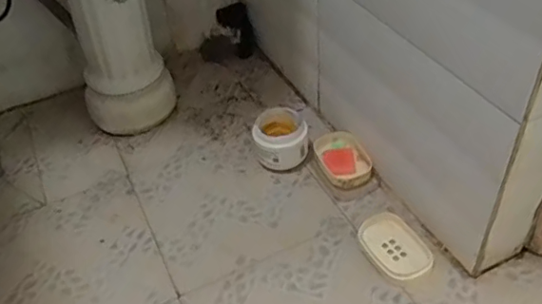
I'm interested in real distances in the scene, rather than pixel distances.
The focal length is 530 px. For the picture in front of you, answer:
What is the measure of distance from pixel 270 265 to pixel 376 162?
275mm

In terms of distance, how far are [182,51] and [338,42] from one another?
514 millimetres

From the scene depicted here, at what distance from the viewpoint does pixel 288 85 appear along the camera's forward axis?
1.23 meters

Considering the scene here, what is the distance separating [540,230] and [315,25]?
0.52 m

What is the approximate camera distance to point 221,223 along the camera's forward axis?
916mm

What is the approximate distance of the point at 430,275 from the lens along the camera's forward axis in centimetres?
80.3

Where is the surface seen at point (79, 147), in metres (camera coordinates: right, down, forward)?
(-0.397, -0.009, 1.101)

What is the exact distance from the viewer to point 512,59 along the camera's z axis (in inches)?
22.89

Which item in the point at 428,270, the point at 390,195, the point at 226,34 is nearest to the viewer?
the point at 428,270

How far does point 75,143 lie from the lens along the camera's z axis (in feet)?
3.65

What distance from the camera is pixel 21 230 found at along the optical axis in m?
0.93

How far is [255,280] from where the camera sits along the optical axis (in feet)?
2.74

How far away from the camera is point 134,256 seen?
0.89 metres

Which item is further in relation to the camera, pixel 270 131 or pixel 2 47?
pixel 2 47

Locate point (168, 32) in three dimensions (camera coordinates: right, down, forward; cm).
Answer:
(-24.8, -29.0, 129.3)

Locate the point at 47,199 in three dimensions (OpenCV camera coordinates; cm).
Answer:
(-42.1, 8.9, 100.1)

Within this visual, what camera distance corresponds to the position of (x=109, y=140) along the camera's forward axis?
1119mm

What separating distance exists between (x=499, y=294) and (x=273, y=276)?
336mm

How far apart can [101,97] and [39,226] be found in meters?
0.29

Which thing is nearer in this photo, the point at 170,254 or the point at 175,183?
the point at 170,254

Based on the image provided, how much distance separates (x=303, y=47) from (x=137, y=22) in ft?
1.09

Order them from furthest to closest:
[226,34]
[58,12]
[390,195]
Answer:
[226,34]
[58,12]
[390,195]

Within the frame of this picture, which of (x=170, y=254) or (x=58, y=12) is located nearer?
(x=170, y=254)
